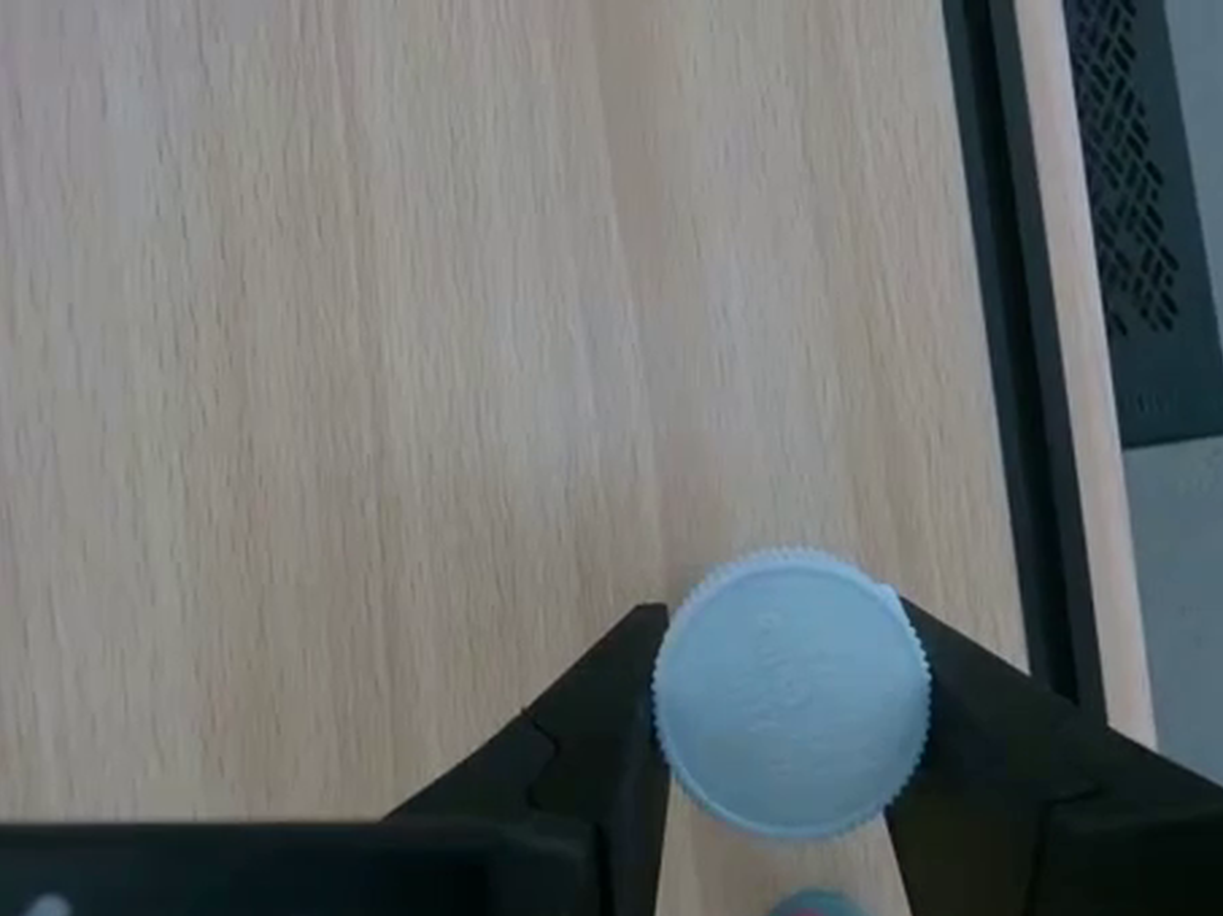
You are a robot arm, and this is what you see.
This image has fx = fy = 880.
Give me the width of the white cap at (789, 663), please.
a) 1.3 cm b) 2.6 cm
b) 2.6 cm
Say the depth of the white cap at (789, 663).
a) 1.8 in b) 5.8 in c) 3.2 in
c) 3.2 in
